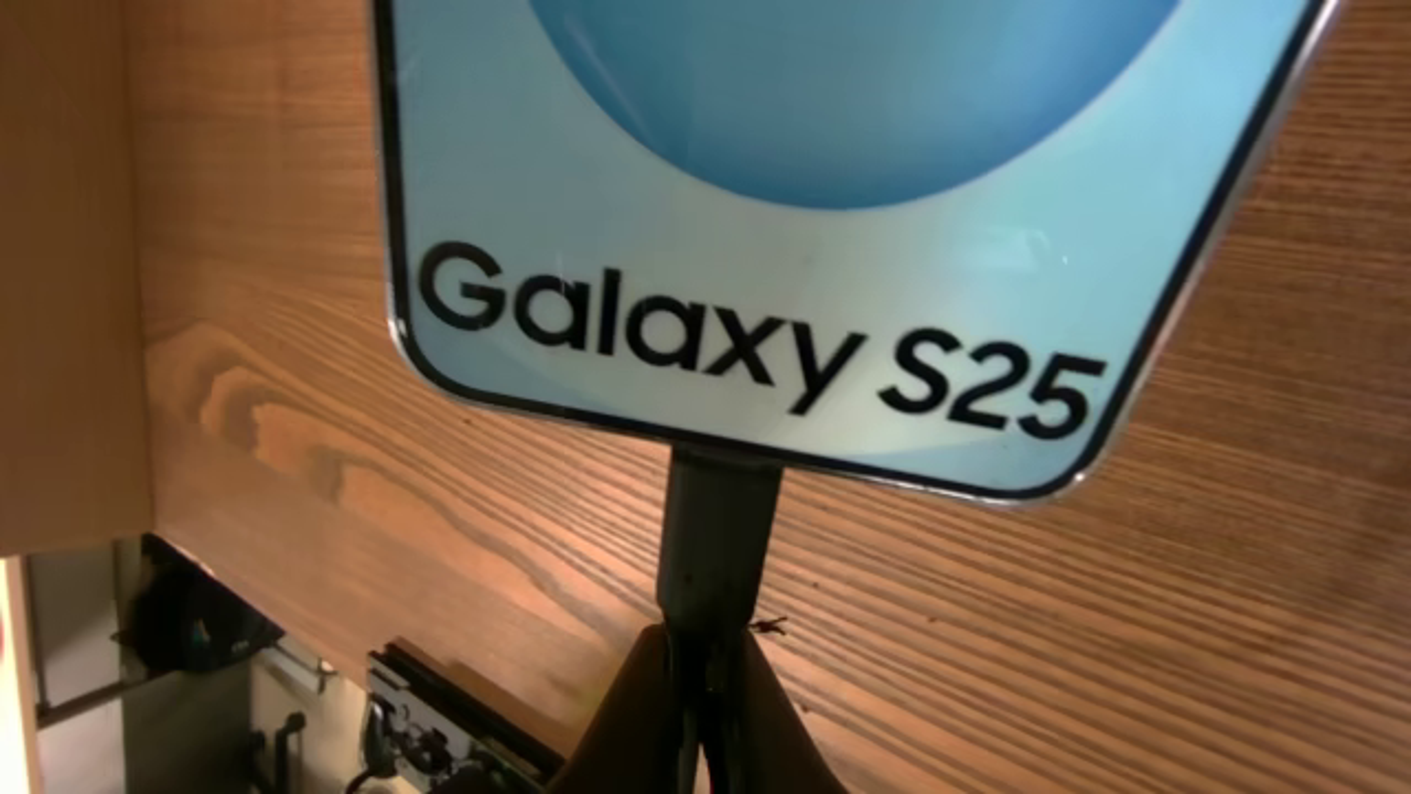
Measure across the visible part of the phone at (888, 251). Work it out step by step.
Physical size ≈ 7.1 cm
Edges: (389, 251), (1204, 251)
Size in the image = 1204 − 389 = 815 px
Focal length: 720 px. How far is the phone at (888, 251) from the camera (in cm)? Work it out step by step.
Depth = focal length × physical size / size in the image = 720 × 7.1 / 815 = 6.3 cm
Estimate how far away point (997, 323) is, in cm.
6.3
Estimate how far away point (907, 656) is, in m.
0.295
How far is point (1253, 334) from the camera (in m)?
0.220
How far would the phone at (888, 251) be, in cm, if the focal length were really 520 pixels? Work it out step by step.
Depth = focal length × physical size / size in the image = 520 × 7.1 / 815 = 4.5 cm
